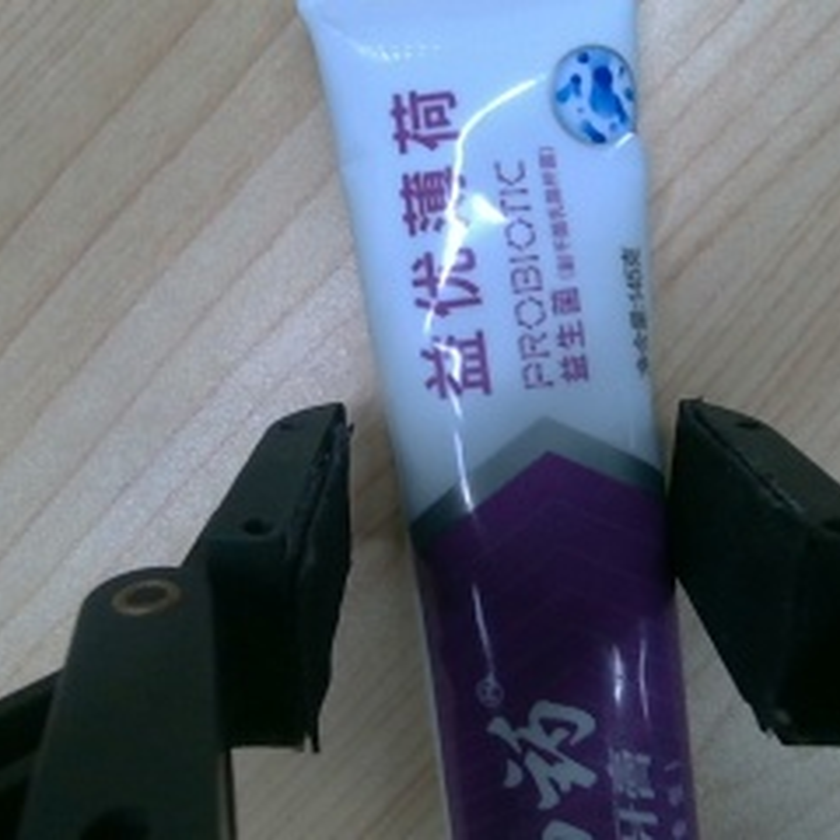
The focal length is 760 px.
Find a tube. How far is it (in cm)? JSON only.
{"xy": [512, 351], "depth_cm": 9.3}
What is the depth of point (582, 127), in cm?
9.5
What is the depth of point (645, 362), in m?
0.096
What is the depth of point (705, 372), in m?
0.108
